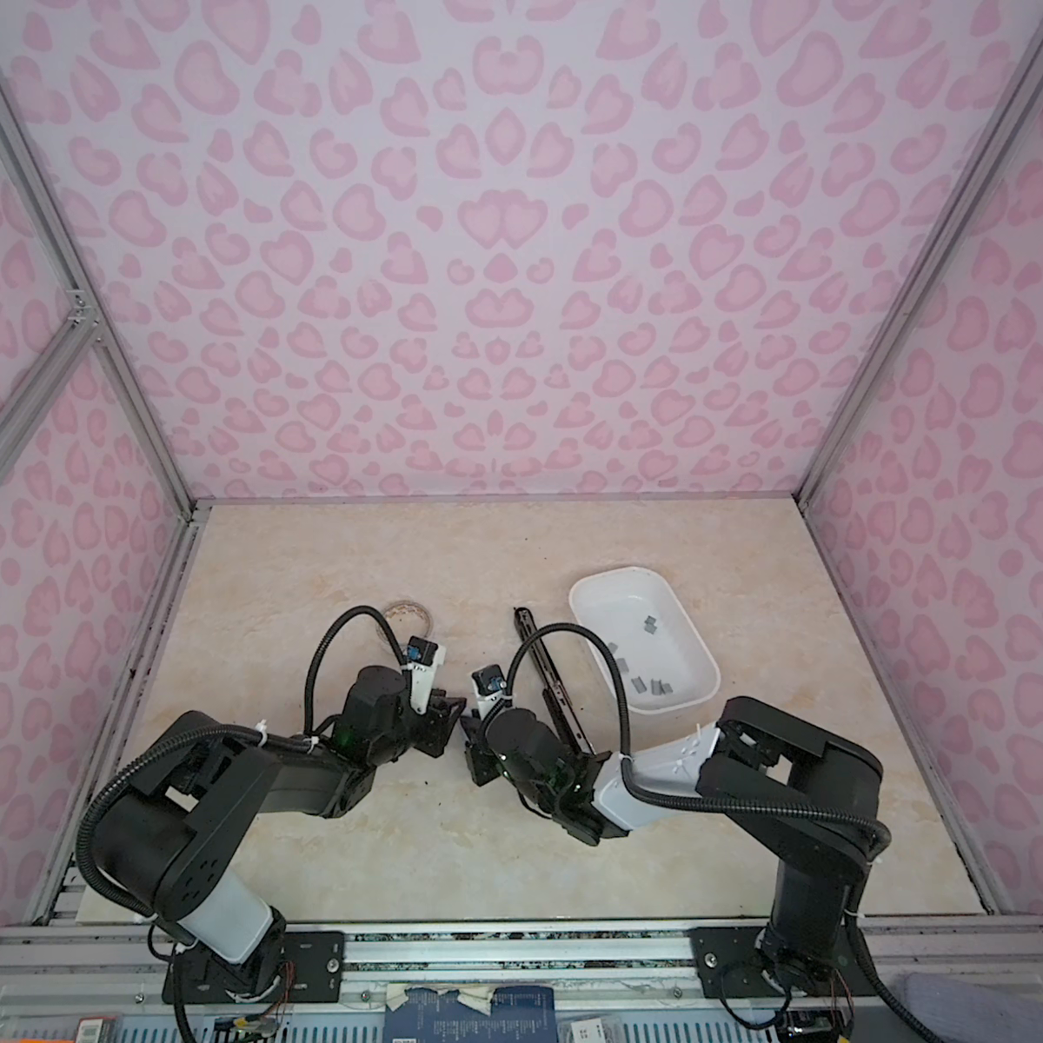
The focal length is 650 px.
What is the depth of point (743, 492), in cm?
126.3
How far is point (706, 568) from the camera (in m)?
1.13
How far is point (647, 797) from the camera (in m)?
0.60
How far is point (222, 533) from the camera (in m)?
1.20
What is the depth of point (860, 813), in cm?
47.6
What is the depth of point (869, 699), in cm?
97.2
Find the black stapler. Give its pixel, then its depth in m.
(561, 708), 0.933 m
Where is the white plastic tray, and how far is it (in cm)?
(663, 661), 100.8 cm
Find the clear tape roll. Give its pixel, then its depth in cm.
(402, 616), 106.5 cm
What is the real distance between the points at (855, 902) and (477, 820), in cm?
43.5
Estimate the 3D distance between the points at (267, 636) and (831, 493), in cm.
104.1
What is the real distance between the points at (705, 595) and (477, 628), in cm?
38.8
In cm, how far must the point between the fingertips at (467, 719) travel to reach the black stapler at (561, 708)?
13.7
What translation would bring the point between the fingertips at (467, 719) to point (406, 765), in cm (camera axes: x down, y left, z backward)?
6.5, 8.5, 0.0
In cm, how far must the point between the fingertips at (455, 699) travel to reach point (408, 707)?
11.2
